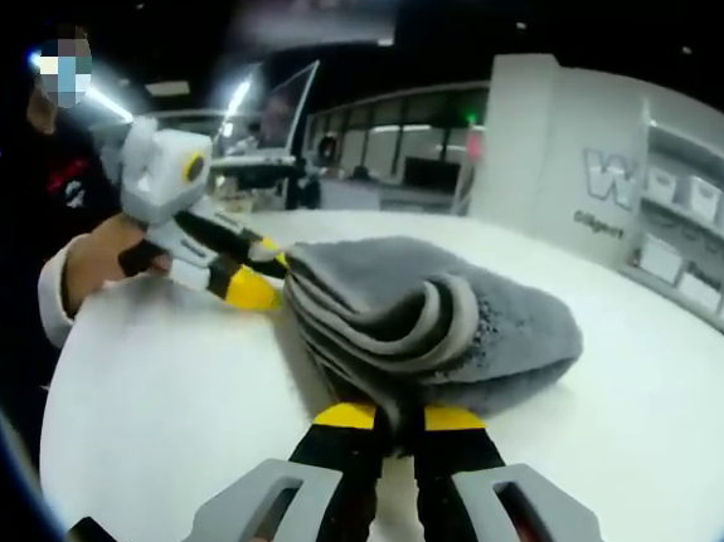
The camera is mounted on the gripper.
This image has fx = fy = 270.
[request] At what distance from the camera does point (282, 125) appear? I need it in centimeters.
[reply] 58.2 centimetres
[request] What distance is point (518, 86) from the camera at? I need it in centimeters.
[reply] 200.1 centimetres
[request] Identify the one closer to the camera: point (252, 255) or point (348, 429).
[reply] point (348, 429)
